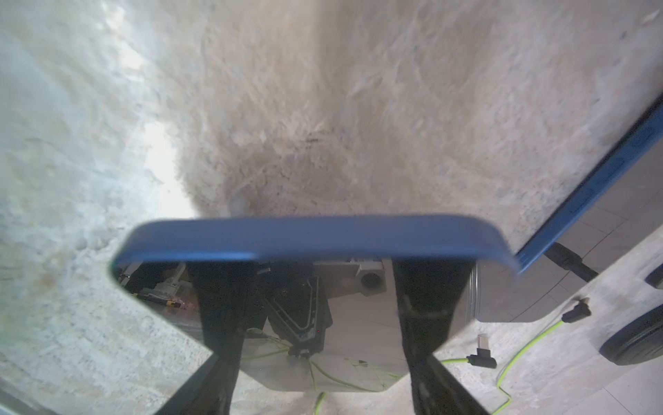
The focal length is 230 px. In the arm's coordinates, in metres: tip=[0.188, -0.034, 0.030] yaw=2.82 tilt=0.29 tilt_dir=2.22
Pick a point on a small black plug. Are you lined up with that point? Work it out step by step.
Small black plug: at (581, 312)
Where the gripper would land: (313, 298)
Offset right in the image ≈ 0.197 m
Offset up in the image ≈ -0.058 m
Image right, in the arm's axes = (cos(yaw), sin(yaw)) = (cos(2.82), sin(2.82)) = (-0.949, 0.316)
Image up, in the arm's axes = (-sin(yaw), cos(yaw)) = (-0.316, -0.949)
Move = offset right · image right + offset up · image up = 0.197 · (-0.949, 0.316) + (-0.058) · (-0.316, -0.949) = (-0.169, 0.117) m
Goal = tip + move = (0.188, -0.034) + (-0.169, 0.117) = (0.019, 0.083) m
Distance to move = √((-0.169)² + 0.117²) = 0.206 m
Lined up (within 0.02 m)? 0.206 ≥ 0.02, so no
